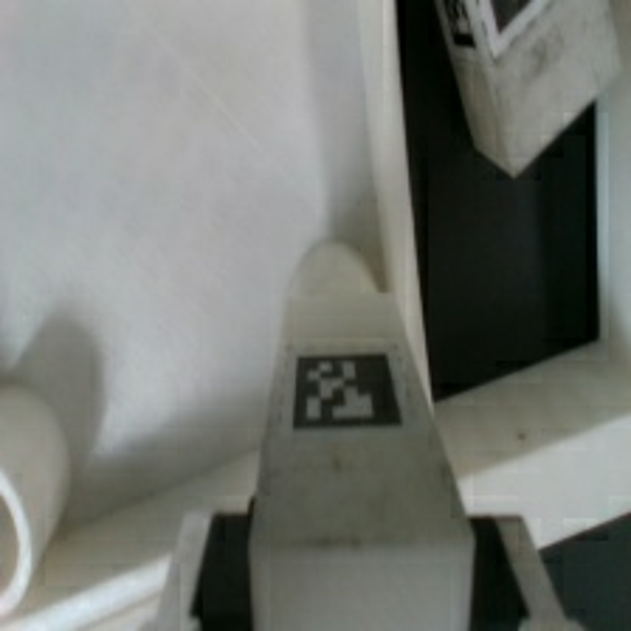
what depth is the point at (122, 71) at
A rough figure will do. Say it as you would aloud. one hundred thirty-five millimetres
Which sits further from the lens, the point at (525, 153) or the point at (449, 133)? the point at (449, 133)
Depth of the point at (367, 145) from the viewer? A rough figure will do. Say it as you would aloud. one hundred forty-one millimetres
